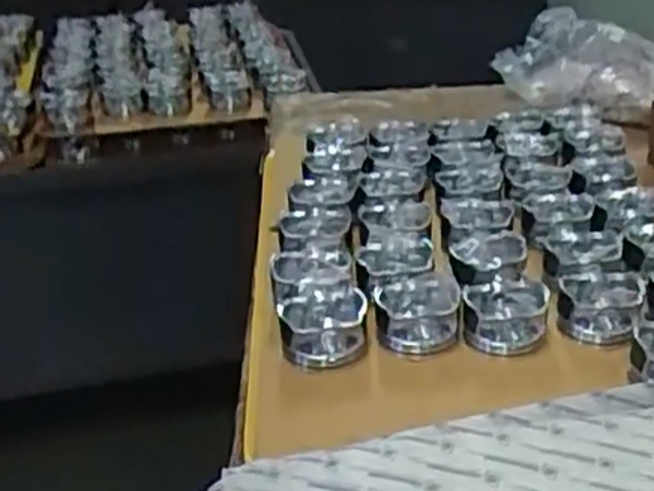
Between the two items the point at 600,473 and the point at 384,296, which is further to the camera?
the point at 384,296

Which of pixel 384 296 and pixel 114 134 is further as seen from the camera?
pixel 114 134

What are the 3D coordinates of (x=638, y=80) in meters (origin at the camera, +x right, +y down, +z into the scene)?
(0.487, -0.258, 1.309)

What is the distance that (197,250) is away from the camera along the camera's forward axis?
1.659 meters

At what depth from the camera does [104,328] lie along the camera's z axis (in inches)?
66.77

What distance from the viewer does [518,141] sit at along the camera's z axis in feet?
3.754

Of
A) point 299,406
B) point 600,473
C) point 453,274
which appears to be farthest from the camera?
point 453,274

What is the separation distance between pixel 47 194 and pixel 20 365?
1.080 feet

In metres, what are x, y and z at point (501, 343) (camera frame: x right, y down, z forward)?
(0.168, 0.093, 0.800)

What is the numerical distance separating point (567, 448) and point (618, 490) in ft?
0.180

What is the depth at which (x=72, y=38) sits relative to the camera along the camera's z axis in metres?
1.982

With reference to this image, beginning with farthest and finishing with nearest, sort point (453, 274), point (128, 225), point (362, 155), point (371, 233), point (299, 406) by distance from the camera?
point (128, 225) → point (362, 155) → point (371, 233) → point (453, 274) → point (299, 406)

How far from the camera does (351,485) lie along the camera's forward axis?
650mm

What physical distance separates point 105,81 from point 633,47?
39.57 inches

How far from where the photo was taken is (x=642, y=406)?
0.703 metres

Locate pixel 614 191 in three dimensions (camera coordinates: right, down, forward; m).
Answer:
(0.346, -0.065, 1.001)

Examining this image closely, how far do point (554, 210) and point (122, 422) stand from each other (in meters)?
1.340

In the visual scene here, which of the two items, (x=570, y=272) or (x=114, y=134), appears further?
(x=114, y=134)

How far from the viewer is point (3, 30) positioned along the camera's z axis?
6.616 ft

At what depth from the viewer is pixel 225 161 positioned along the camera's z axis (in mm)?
1634

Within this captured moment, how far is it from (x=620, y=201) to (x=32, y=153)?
108.6 cm

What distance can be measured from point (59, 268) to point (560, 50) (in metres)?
0.994

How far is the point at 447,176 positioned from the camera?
3.525ft
